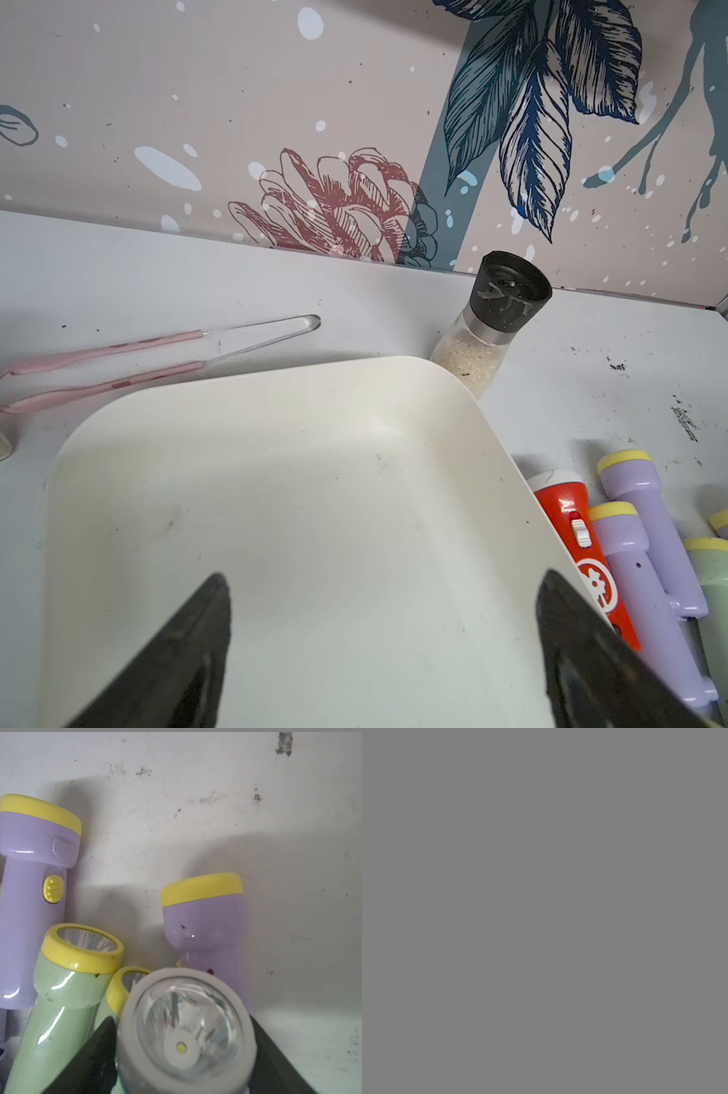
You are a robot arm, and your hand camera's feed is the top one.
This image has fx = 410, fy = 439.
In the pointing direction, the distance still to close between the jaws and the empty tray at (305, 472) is 17.1 cm.
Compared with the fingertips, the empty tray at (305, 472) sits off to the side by 5.5 cm to the left.
